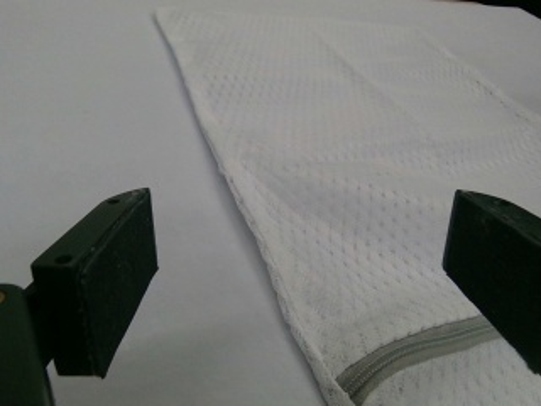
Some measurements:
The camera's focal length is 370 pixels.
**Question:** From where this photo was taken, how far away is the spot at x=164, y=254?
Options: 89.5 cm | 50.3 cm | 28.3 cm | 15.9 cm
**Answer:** 15.9 cm

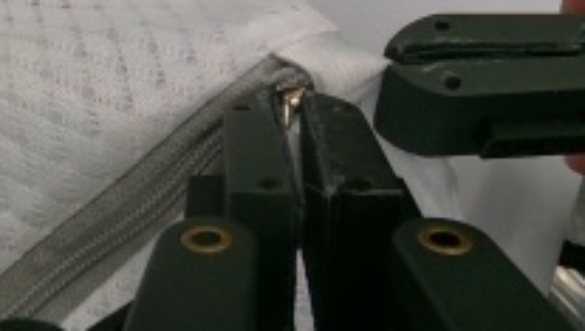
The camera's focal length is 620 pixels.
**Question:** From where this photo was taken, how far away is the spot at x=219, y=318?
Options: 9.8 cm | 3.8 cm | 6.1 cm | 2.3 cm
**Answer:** 6.1 cm

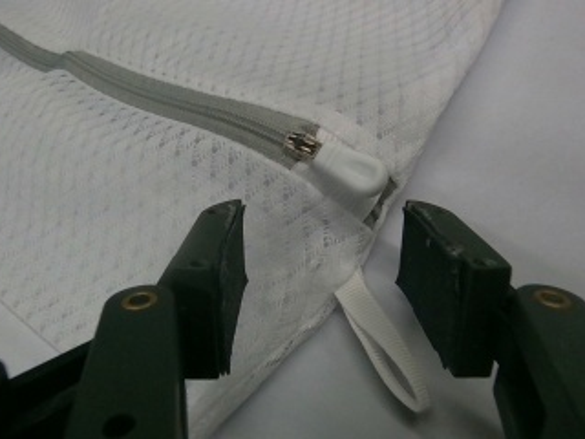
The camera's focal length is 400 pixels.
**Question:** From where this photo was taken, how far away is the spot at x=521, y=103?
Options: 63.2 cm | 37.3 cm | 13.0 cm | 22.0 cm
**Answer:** 13.0 cm

